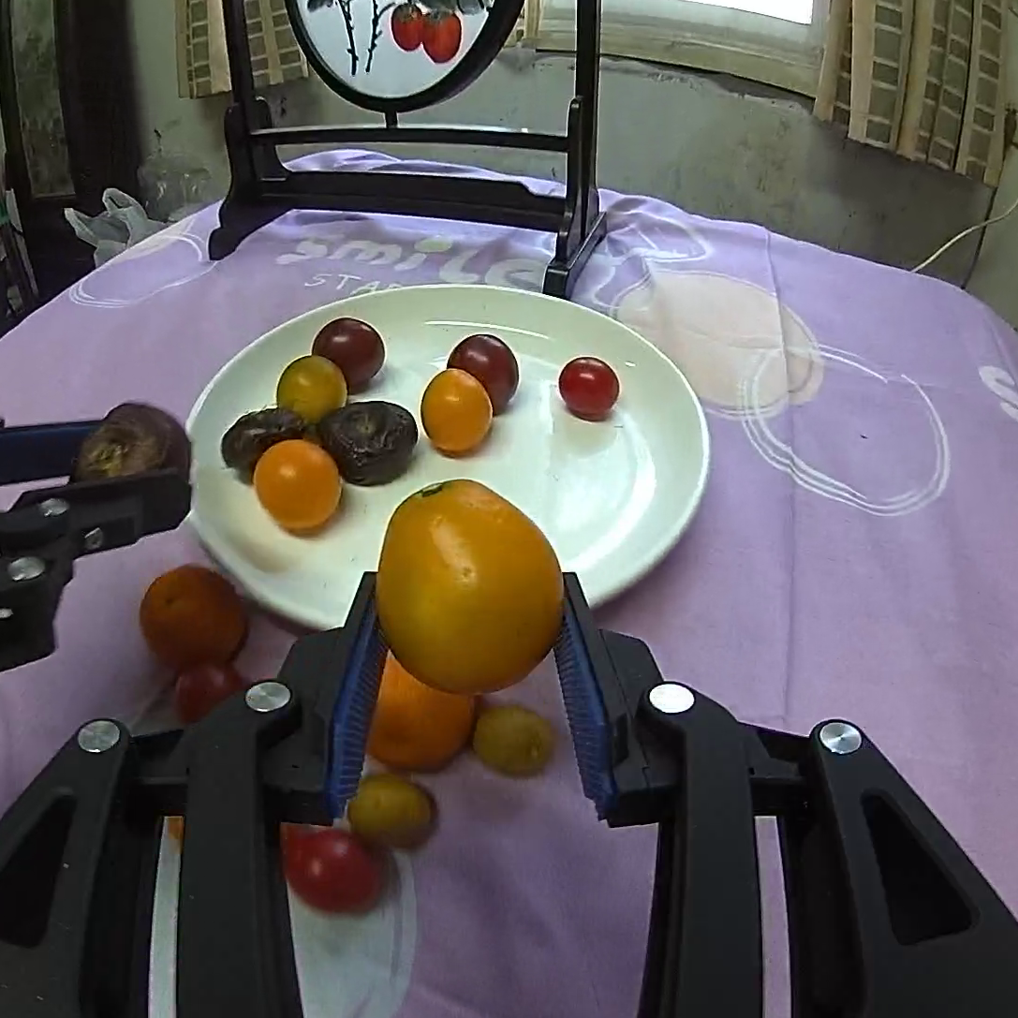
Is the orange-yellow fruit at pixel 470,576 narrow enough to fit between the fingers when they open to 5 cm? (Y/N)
Y

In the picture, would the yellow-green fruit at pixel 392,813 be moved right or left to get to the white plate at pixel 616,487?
right

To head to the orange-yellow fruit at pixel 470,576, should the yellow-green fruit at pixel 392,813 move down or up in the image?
up

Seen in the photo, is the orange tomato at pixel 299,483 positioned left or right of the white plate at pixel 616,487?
left

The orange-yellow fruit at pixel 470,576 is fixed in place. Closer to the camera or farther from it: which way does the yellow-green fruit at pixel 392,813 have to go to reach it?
closer

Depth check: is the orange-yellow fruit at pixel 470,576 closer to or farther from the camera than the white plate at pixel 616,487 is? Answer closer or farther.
closer

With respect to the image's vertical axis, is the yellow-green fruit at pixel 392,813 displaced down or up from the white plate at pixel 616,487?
down

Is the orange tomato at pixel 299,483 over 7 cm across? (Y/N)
N

